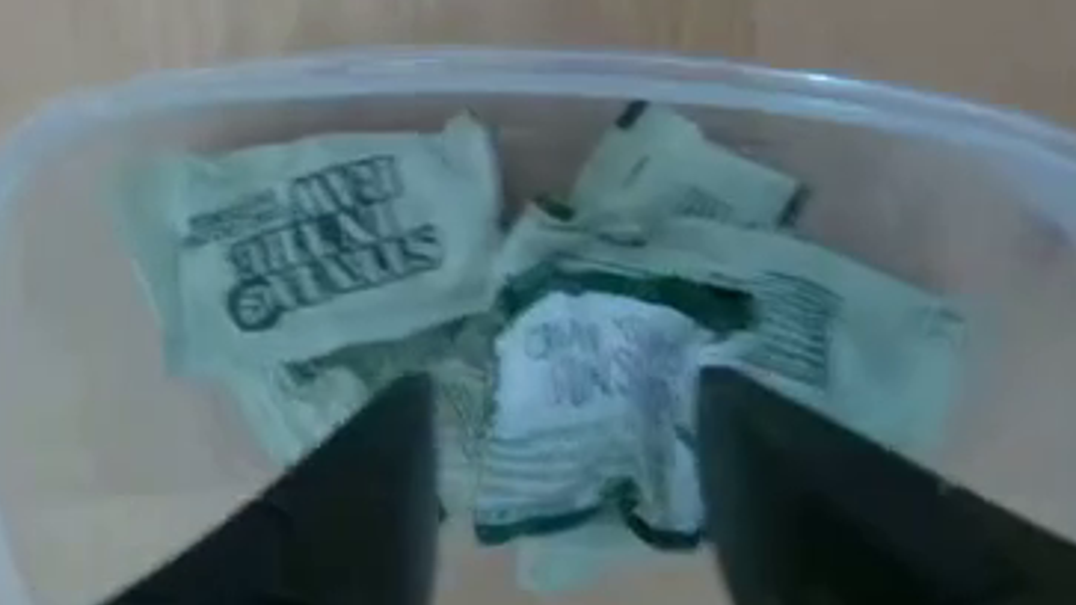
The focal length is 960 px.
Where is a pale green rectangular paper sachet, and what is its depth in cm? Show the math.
Position in the image: (315, 241)
Edge pixels: (304, 140), (332, 349)
Apparent size = sqrt((332 - 304)^2 + (349 - 140)^2) = 211 px
Physical size ≈ 2.9 cm
Distance = focal length * physical size / apparent size = 960 * 2.9 / 211 = 13.2 cm
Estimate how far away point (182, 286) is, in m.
0.14
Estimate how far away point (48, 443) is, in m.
0.17
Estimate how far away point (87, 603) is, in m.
0.18
